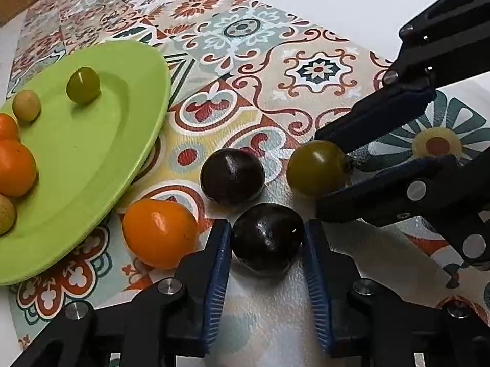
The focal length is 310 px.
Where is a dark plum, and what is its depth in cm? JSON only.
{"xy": [266, 244], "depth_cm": 11.0}
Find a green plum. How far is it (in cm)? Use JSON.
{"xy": [317, 168], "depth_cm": 12.5}
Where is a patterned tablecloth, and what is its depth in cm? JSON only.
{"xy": [306, 68], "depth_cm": 20.5}
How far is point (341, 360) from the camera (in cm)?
9.7
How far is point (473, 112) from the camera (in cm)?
15.8
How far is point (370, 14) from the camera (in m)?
0.242
